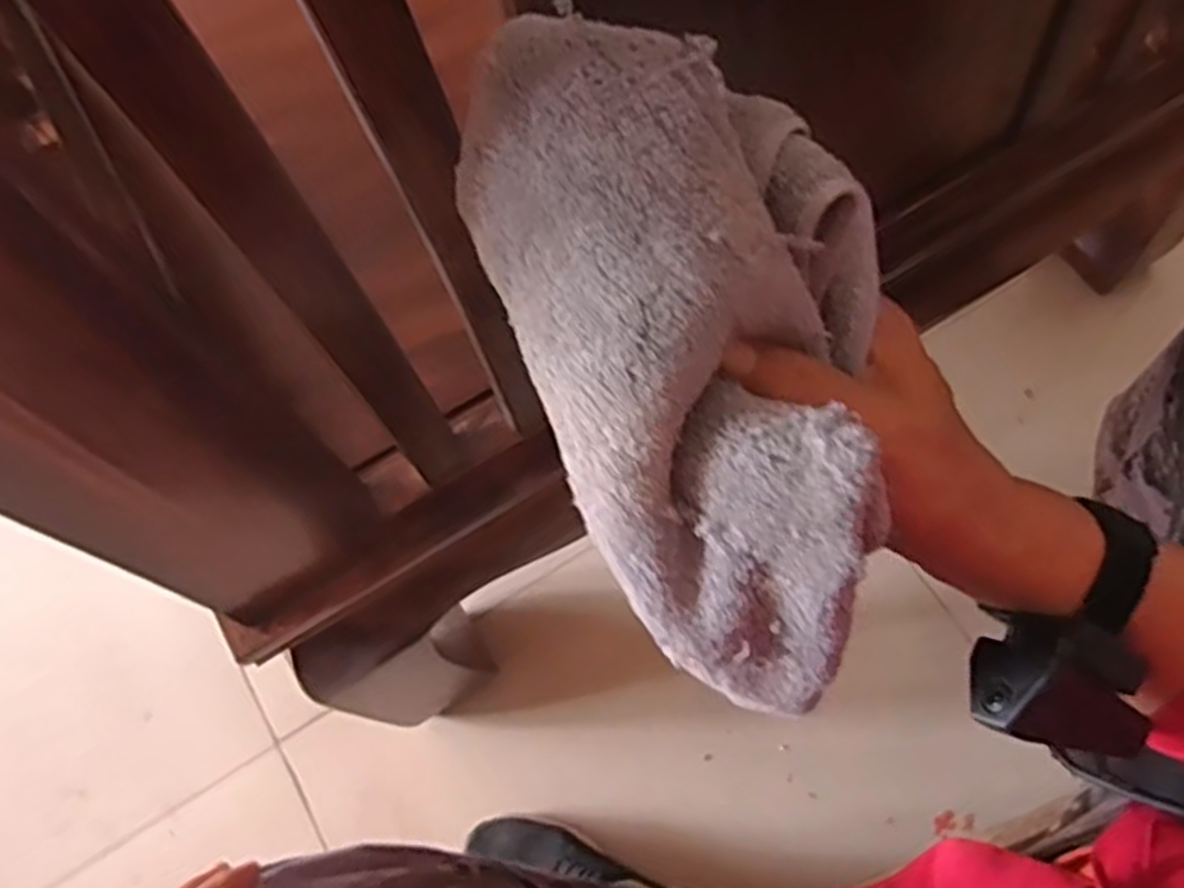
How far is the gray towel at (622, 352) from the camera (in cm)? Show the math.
Endpoints: (530, 16), (806, 715)
Physical span ≈ 23.2 cm
Apparent span = sqrt((806 - 530)^2 + (715 - 16)^2) = 752 px
Focal length ≈ 930 px
Depth = focal length * physical span / apparent span = 930 * 23.2 / 752 = 28.7 cm
